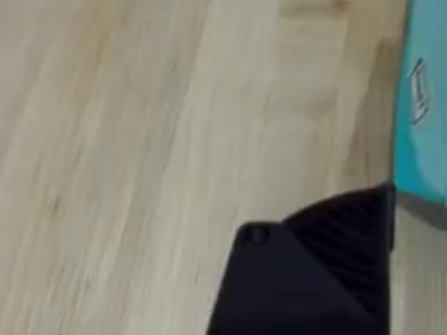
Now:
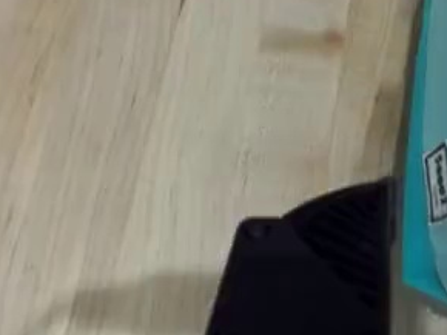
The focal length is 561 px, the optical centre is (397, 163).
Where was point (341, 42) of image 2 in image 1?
[347, 6]
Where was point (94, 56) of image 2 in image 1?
[145, 29]
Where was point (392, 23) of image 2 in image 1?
out of view
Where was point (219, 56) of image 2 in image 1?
[245, 24]
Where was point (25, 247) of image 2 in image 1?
[90, 176]
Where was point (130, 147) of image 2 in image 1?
[172, 98]
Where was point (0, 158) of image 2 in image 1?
[73, 109]
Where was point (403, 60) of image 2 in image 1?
[402, 18]
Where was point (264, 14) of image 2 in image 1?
out of view
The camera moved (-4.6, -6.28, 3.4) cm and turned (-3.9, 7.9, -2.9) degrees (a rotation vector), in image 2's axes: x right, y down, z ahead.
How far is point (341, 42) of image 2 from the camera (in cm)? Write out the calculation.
Same point in image 1: (347, 6)
Lens distortion: small
Corrected for the turn = (347, 6) rotated by (3.9, -7.9, 2.9) degrees = (275, -44)
Shift in y = -44 − 42 = -86 px
Pixels from centre = -44 − 163 = -207 px
Depth = (focal length × move down − pixels from centre × move ahead) / shift = (561 × (-6.28) − (-207) × 3.4) / (-86) = (-3523.08 − (-703.8)) / (-86) = -2819.28 / (-86) = 32.8 cm
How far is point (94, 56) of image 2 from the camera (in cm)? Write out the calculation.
Same point in image 1: (145, 29)
Lens distortion: small
Corrected for the turn = (145, 29) rotated by (3.9, -7.9, 2.9) degrees = (48, -40)
Shift in y = -40 − 56 = -96 px
Pixels from centre = -40 − 163 = -203 px
Depth = (focal length × move down − pixels from centre × move ahead) / shift = (561 × (-6.28) − (-203) × 3.4) / (-96) = (-3523.08 − (-690.2)) / (-96) = -2832.88 / (-96) = 29.5 cm
